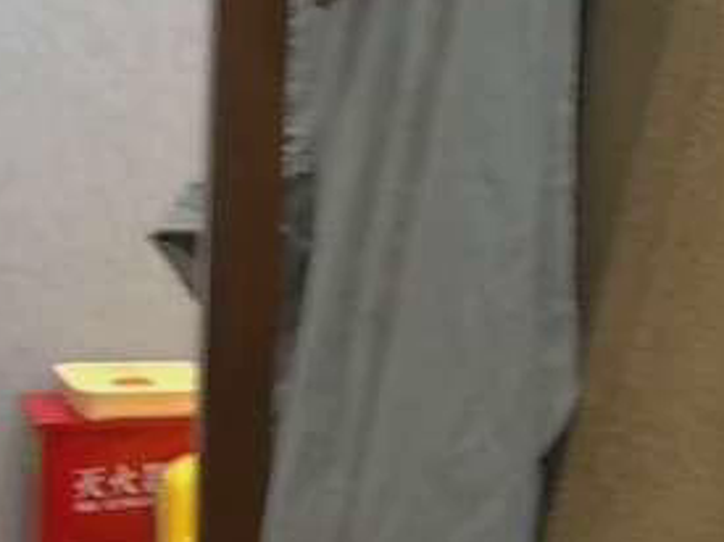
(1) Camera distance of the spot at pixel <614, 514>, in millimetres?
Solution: 322 millimetres
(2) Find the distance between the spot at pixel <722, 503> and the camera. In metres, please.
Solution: 0.311 metres
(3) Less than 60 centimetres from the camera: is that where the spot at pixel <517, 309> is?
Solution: yes
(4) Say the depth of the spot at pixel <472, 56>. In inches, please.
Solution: 12.6 inches
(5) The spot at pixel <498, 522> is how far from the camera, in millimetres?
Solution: 302 millimetres
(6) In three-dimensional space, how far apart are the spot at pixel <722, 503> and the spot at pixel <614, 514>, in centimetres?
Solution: 3.5 centimetres
